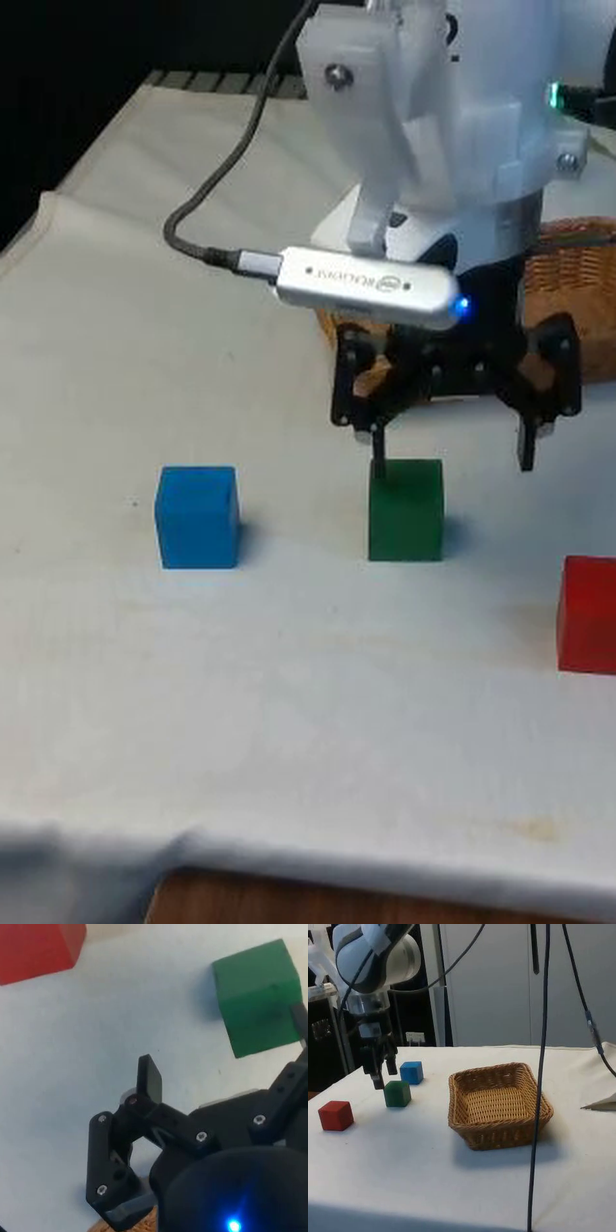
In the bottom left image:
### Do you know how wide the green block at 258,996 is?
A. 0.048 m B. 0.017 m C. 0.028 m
A.

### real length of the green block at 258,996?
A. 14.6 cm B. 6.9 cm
B.

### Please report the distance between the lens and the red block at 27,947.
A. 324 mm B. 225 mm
B.

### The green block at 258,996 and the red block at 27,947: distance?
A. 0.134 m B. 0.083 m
A.

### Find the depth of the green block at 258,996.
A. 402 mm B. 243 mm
B.

